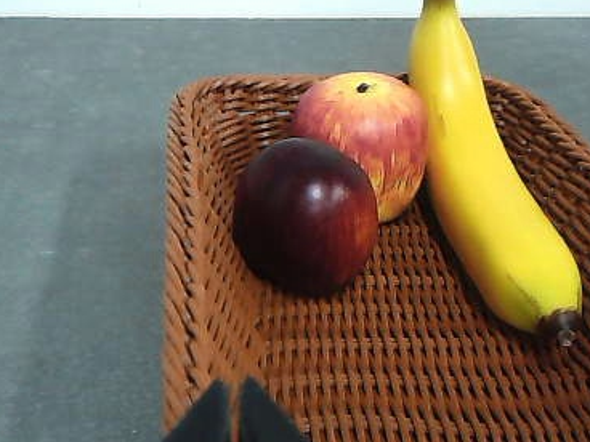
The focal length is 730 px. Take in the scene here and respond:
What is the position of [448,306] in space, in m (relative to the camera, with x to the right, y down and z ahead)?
(0.067, 0.038, 0.329)

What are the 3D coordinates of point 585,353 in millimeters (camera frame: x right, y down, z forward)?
(115, 53, 301)

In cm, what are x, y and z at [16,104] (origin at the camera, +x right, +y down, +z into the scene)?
(-19.6, -8.2, 50.0)

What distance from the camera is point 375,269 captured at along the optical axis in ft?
1.134

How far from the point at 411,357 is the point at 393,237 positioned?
8.4 cm

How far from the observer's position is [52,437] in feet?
0.846

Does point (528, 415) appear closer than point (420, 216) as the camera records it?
Yes

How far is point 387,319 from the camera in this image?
318 mm

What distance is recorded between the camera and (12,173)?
41.7 centimetres

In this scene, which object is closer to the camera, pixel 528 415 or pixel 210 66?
pixel 528 415

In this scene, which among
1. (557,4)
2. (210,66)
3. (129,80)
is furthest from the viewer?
(557,4)

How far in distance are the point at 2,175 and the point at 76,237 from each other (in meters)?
0.083

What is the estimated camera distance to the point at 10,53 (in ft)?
1.925

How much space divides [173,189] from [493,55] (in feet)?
1.400

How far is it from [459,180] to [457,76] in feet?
0.197

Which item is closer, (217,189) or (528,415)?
(528,415)

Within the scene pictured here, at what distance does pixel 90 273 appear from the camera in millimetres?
342

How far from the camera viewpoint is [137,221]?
0.382 meters

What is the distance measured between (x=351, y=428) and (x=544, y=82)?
1.350 ft

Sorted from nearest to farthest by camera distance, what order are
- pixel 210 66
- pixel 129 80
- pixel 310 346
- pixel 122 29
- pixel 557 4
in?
pixel 310 346 < pixel 129 80 < pixel 210 66 < pixel 122 29 < pixel 557 4

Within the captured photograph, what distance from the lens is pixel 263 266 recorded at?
315 millimetres

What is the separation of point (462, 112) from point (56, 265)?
0.696 feet

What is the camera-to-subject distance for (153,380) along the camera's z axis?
0.286 metres
